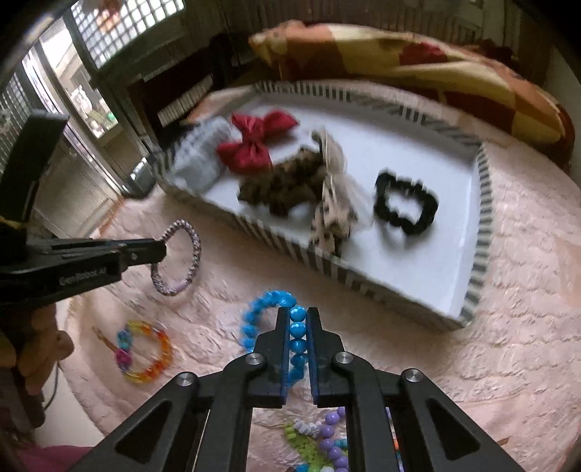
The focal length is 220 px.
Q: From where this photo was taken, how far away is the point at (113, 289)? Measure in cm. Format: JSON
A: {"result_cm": 18.8}
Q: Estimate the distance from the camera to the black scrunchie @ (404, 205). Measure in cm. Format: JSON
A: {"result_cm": 17.7}
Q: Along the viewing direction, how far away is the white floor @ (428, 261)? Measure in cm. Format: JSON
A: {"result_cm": 15.2}
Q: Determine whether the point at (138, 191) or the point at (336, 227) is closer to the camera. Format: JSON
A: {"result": "point at (336, 227)"}
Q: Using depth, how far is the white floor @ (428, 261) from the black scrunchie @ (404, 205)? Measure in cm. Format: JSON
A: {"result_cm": 5.5}
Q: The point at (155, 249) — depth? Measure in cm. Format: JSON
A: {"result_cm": 16.0}
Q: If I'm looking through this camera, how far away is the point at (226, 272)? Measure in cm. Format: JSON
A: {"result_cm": 17.6}
